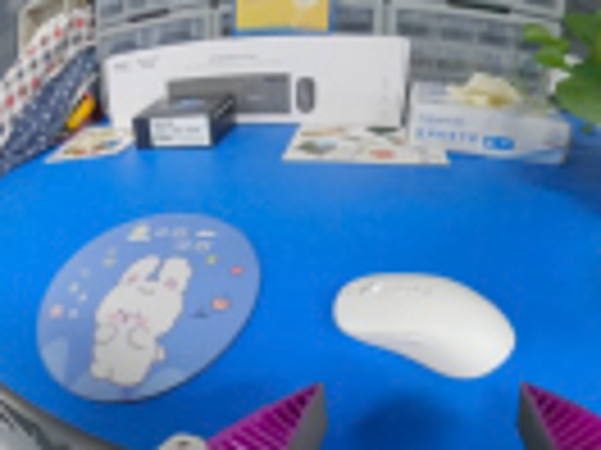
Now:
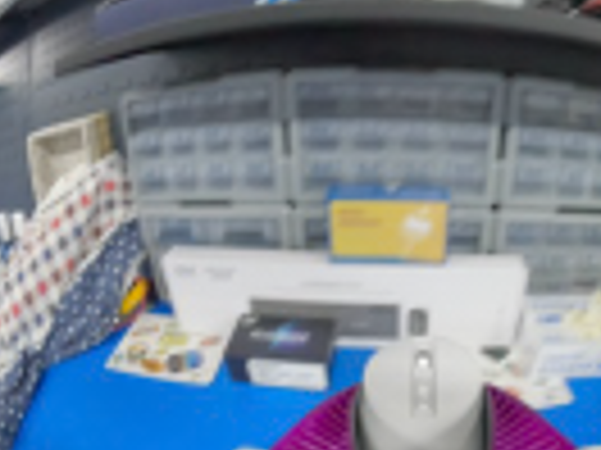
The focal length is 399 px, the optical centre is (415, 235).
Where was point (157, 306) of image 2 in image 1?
[99, 121]
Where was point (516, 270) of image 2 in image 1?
[399, 40]
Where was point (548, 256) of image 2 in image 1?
[443, 49]
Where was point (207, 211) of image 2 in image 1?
[149, 22]
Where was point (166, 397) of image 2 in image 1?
[84, 173]
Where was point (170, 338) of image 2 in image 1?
[101, 136]
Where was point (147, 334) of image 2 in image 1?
[85, 137]
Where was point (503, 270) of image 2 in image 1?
[385, 40]
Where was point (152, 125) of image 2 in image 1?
out of view
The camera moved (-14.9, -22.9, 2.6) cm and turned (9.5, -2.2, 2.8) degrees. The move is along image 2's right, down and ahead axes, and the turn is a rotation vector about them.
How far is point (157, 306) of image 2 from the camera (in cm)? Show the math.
Same point in image 1: (99, 121)
Lens distortion: too large to triangulate
Estimated depth ≈ 61.5 cm
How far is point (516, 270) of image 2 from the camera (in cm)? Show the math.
Same point in image 1: (399, 40)
Lens distortion: too large to triangulate
Estimated depth ≈ 52.0 cm
